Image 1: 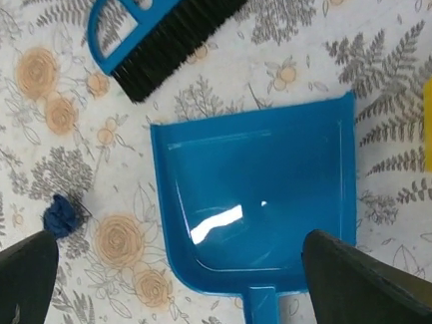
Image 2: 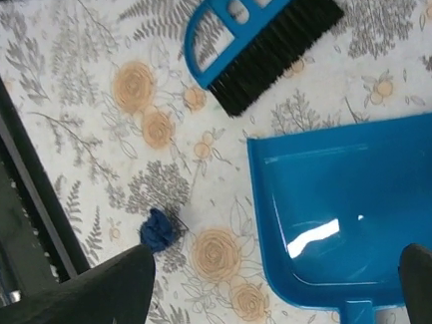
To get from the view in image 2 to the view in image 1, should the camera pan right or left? right
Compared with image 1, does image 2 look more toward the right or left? left
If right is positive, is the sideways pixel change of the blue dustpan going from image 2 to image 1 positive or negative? negative
